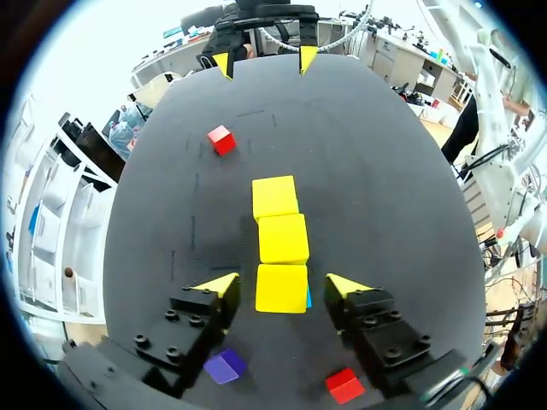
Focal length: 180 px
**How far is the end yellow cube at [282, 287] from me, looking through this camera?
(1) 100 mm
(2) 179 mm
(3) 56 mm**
(1)

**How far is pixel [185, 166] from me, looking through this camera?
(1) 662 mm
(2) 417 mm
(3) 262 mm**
(3)

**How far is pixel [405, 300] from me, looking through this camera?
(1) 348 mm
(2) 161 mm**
(2)

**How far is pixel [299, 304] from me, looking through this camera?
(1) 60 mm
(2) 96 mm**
(2)

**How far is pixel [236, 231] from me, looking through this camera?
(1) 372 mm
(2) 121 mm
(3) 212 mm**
(3)

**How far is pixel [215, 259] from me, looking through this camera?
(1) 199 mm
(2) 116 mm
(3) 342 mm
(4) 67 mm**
(1)

